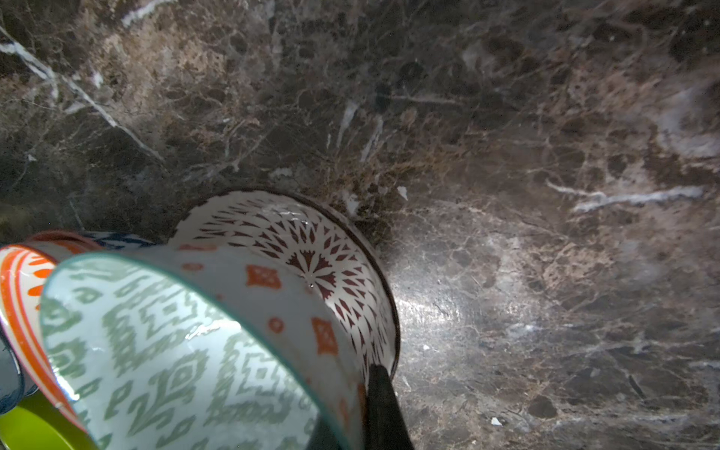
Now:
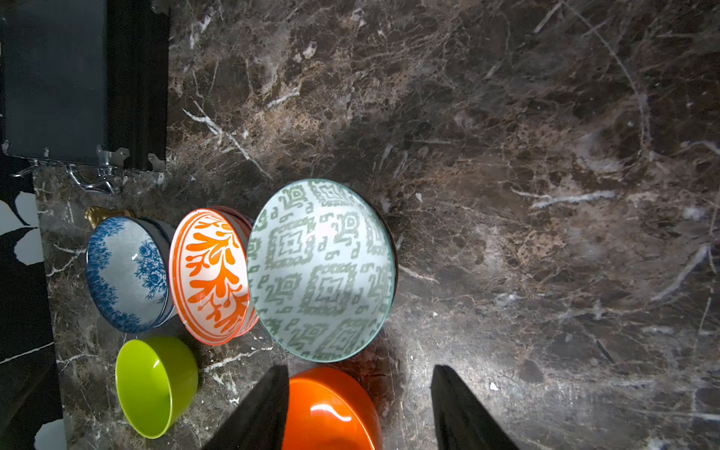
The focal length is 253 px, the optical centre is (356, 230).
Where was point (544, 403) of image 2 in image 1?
[553, 436]
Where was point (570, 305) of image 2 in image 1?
[604, 337]
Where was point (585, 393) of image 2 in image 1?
[603, 427]
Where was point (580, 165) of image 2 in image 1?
[660, 146]
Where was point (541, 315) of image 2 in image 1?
[564, 348]
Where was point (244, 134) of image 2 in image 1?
[95, 79]
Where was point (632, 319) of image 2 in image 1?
[680, 353]
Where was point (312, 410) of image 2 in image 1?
out of view
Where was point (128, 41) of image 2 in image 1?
out of view
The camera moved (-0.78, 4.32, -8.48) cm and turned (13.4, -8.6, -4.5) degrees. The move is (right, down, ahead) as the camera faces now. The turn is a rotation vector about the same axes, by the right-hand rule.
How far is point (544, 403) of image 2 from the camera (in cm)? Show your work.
Match in image 1: (553, 436)
Lens distortion: small, but non-square pixels can throw off triangulation
Depth ~ 19.4 cm
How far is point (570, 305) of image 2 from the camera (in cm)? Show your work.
Match in image 1: (604, 337)
Lens distortion: small, but non-square pixels can throw off triangulation
Depth ~ 18.5 cm
